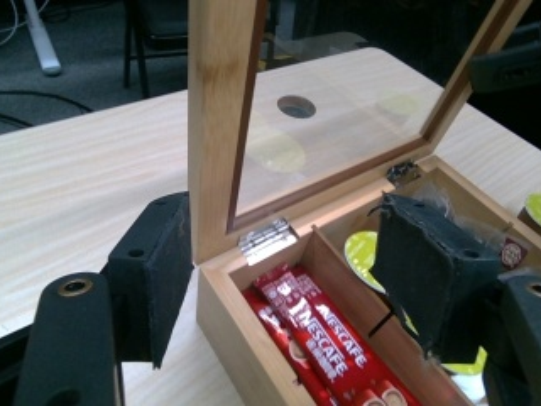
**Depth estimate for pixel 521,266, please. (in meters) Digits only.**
0.273

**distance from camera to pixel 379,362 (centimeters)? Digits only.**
21.9

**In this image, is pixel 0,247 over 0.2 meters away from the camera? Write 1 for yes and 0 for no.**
1

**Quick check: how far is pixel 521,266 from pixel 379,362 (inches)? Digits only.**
5.5

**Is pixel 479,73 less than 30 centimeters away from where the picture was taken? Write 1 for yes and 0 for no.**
1

